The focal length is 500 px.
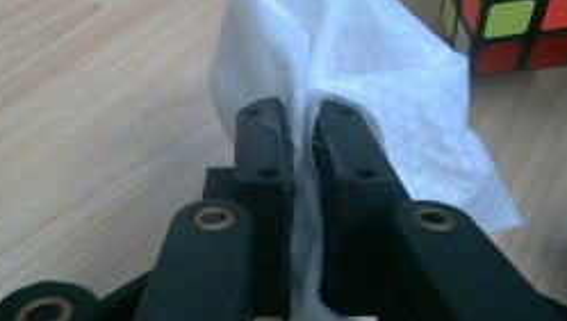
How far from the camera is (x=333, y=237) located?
0.081 metres

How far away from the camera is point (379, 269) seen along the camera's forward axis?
8.0 centimetres

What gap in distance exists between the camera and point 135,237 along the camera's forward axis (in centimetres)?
15.6

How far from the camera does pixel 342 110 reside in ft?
0.317

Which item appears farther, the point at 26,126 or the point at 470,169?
the point at 26,126

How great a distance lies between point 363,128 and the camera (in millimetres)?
92

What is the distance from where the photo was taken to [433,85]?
104 millimetres

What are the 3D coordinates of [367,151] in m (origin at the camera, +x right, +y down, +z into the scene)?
(0.014, -0.002, 0.085)

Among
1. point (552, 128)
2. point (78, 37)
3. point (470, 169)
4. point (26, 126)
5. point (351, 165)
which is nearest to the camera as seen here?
point (351, 165)

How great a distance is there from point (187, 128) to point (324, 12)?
9.4 centimetres

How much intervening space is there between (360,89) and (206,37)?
0.399 feet

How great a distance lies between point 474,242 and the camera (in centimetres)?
6.8

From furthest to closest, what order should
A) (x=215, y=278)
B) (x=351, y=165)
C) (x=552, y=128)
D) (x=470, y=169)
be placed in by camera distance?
(x=552, y=128) → (x=470, y=169) → (x=351, y=165) → (x=215, y=278)

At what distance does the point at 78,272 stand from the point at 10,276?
0.019 meters

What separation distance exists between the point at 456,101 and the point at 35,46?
15.9 cm

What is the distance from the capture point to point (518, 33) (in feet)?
0.566

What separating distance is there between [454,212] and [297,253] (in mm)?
29

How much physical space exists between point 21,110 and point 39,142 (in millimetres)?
16

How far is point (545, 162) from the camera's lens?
20.4 centimetres

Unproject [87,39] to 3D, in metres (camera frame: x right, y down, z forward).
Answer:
(-0.080, -0.049, 0.192)

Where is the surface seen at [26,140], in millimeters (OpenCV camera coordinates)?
(-89, -7, 165)

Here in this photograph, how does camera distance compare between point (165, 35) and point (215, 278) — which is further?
point (165, 35)

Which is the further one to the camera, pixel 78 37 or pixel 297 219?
pixel 78 37
